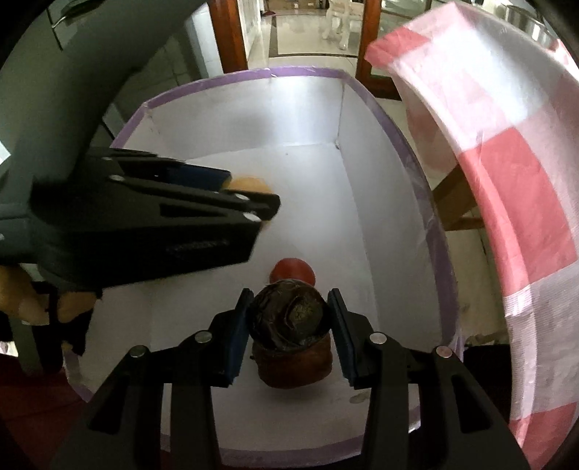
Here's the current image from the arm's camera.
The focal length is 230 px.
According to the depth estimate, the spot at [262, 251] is 22.7 centimetres from the camera.
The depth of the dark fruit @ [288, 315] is 9.8 centimetres.
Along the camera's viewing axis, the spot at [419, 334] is 12.0 centimetres out.
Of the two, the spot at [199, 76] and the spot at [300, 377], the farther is the spot at [199, 76].
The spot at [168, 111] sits 21.3 centimetres from the camera.
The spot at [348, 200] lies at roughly 24.9 centimetres from the camera.
